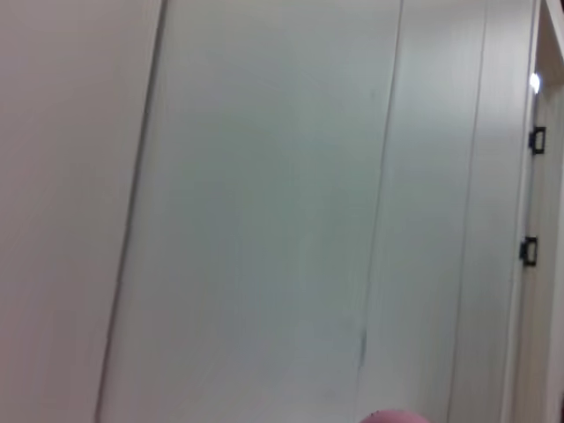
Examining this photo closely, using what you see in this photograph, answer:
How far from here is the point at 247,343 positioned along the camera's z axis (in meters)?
0.442

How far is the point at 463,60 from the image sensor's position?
748 millimetres

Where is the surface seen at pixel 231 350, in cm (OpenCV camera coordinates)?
(-3.5, 10.8, 42.5)

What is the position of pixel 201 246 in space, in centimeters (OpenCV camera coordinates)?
(-5.5, 2.4, 39.5)

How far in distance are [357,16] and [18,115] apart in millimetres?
351

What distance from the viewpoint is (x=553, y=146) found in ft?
3.950

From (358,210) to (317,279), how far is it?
0.302 feet

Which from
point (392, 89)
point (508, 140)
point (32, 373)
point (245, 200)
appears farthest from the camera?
point (508, 140)

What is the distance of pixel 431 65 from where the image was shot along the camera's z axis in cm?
66.7

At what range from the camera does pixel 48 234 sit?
0.298 metres

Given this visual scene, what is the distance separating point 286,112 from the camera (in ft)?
1.487

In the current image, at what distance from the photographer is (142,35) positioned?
33.4 centimetres

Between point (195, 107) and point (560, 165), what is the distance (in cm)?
107.2

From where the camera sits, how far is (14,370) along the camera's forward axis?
288 millimetres

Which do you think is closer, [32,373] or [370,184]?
[32,373]

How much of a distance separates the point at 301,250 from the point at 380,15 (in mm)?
259

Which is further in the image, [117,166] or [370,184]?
[370,184]

